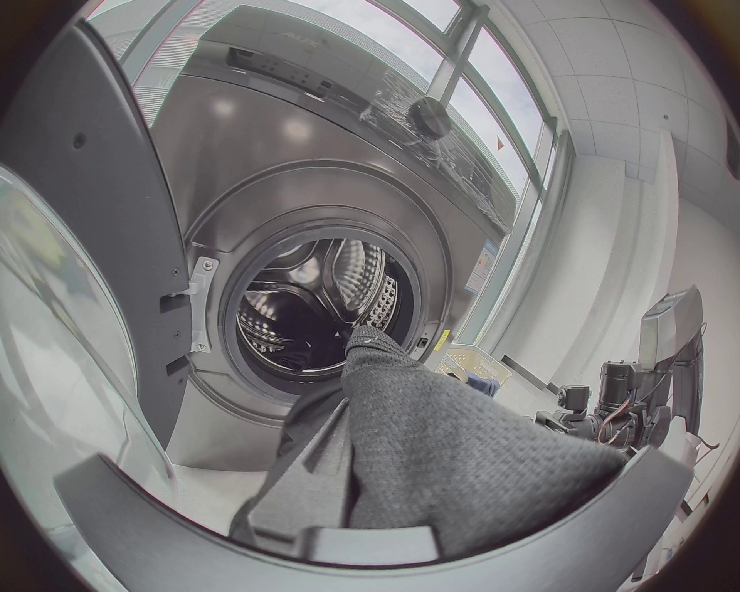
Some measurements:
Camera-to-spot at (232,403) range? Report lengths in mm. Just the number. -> 269
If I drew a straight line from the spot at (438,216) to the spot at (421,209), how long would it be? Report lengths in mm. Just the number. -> 33
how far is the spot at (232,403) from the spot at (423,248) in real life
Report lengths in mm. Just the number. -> 404
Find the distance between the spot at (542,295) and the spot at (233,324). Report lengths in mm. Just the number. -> 2619
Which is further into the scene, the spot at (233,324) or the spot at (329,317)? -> spot at (329,317)
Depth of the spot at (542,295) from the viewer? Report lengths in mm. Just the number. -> 1797
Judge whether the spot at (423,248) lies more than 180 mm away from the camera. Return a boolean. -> true
